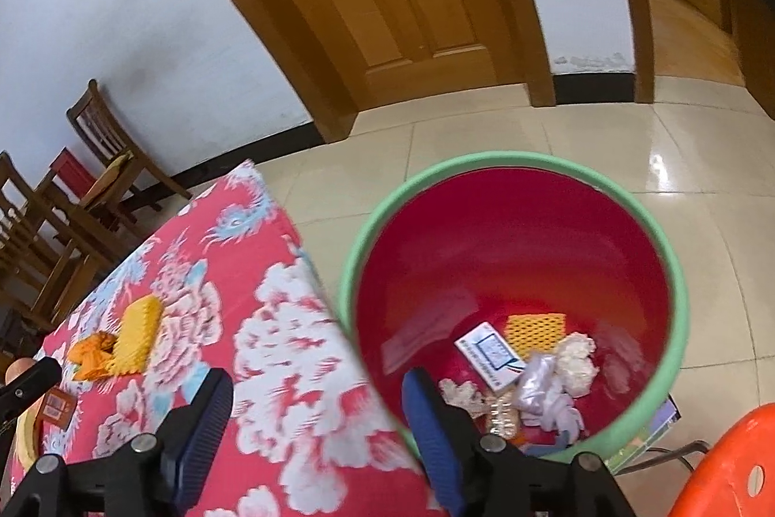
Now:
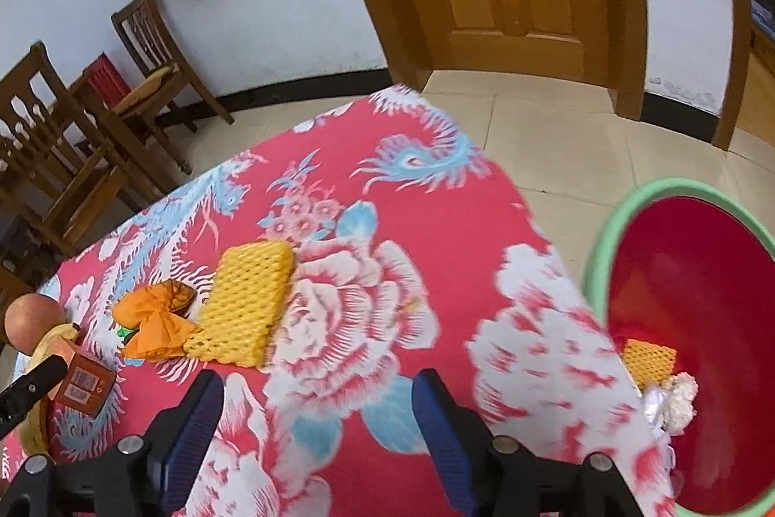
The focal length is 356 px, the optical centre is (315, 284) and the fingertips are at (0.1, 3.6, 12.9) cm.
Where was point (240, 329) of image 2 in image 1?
[129, 351]
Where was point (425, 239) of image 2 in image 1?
[227, 275]
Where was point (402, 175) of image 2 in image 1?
[226, 235]
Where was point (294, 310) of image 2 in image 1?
[160, 336]
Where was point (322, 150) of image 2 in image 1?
[190, 227]
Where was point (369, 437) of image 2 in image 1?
[183, 399]
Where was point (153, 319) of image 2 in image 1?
[88, 355]
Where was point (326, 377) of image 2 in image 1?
[169, 370]
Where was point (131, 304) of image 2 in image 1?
[77, 349]
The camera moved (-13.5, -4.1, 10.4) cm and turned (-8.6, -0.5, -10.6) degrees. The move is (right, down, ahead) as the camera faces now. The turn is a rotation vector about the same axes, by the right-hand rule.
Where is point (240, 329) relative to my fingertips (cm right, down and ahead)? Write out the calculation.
In image 1: (129, 351)
Lens distortion: too large to triangulate
Depth by eye ≈ 20.2 cm
Right of the camera = (x - centre x) × depth / focal length = (240 - 315) × 20.2 / 356 = -4.3 cm
Down from the camera = (y - centre y) × depth / focal length = (329 - 284) × 20.2 / 356 = 2.6 cm
Offset = (right, down, depth) - fingertips = (-4.3, 2.6, 20.2) - (0.1, 3.6, 12.9) = (-4.4, -1.0, 7.3) cm
Between the fingers? no
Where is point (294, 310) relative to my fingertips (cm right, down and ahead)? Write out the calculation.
In image 1: (160, 336)
Lens distortion: too large to triangulate
Depth by eye ≈ 21.3 cm
Right of the camera = (x - centre x) × depth / focal length = (294 - 315) × 21.3 / 356 = -1.3 cm
Down from the camera = (y - centre y) × depth / focal length = (310 - 284) × 21.3 / 356 = 1.6 cm
Offset = (right, down, depth) - fingertips = (-1.3, 1.6, 21.3) - (0.1, 3.6, 12.9) = (-1.4, -2.0, 8.4) cm
Between the fingers? no
